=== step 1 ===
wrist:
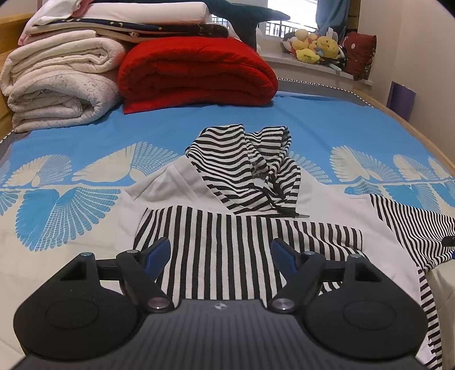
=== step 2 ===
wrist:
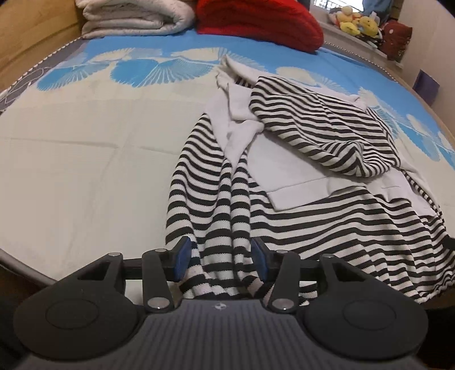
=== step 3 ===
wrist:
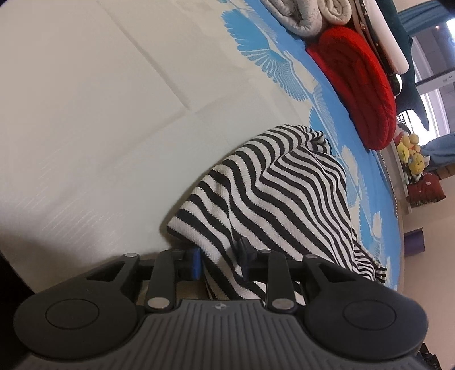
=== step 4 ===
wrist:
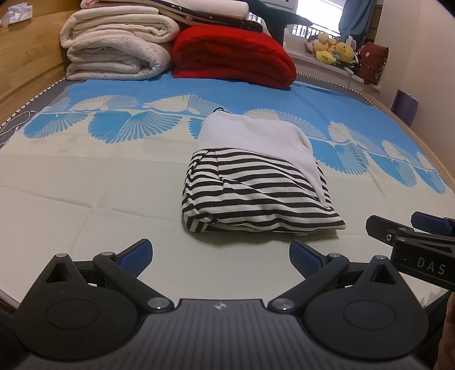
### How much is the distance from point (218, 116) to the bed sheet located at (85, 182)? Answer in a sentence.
My estimate is 28.2 cm.

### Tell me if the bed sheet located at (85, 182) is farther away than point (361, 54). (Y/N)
N.

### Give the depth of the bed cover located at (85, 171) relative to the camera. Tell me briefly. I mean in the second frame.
Looks like 24.7 cm.

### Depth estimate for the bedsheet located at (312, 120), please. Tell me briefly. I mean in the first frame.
About 69.6 cm.

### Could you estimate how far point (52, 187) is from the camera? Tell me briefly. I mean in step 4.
Close to 32.4 cm.

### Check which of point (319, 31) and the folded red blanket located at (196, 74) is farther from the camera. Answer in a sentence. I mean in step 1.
Point (319, 31) is further away.

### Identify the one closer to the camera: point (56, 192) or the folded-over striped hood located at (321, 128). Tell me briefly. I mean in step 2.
Point (56, 192), by the look of it.

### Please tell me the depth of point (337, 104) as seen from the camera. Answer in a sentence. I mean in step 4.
Point (337, 104) sits about 90.3 cm away.

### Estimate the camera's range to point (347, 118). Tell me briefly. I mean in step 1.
About 76.0 cm.

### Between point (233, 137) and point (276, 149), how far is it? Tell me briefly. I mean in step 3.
Somewhere around 4.9 cm.

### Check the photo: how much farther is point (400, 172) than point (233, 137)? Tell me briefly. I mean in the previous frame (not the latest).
Around 93.1 cm deeper.

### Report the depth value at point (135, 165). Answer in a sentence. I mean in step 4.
I'd estimate 39.3 cm.

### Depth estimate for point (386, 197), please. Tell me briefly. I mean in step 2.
Close to 27.2 cm.

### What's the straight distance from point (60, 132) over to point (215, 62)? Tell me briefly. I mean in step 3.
About 21.7 cm.

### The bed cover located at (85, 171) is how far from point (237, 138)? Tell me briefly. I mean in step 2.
About 22.3 cm, straight-line.

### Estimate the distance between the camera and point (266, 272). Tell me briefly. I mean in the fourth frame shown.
26.6 cm from the camera.

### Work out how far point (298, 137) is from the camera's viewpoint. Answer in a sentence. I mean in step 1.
That's 58.0 cm.

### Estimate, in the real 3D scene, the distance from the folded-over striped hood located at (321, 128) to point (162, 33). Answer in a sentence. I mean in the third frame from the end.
My estimate is 76.5 cm.

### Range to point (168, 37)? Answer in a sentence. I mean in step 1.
It's about 58.9 cm away.

